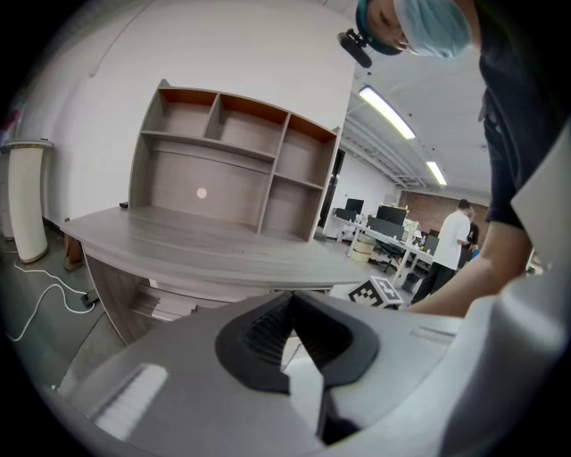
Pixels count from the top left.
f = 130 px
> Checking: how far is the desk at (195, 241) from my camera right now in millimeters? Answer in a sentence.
The desk at (195, 241) sits 355 mm from the camera.
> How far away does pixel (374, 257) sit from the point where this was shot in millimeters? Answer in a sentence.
Looking through the camera, pixel (374, 257) is about 3174 mm away.
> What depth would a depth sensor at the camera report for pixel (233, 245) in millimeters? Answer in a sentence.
Pixel (233, 245) lies at roughly 405 mm from the camera.
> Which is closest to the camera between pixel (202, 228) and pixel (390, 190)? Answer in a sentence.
In this photo, of pixel (202, 228) and pixel (390, 190), the one closer to the camera is pixel (202, 228).
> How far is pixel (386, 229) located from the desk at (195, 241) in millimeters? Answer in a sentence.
The estimated distance from the desk at (195, 241) to pixel (386, 229) is 2671 mm.
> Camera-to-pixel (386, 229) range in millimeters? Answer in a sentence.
Measured from the camera, pixel (386, 229) is 2073 mm away.
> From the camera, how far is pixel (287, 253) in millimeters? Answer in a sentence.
In camera coordinates, pixel (287, 253) has a depth of 460 mm.
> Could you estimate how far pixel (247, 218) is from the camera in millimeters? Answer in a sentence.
From where the picture was taken, pixel (247, 218) is about 675 mm away.
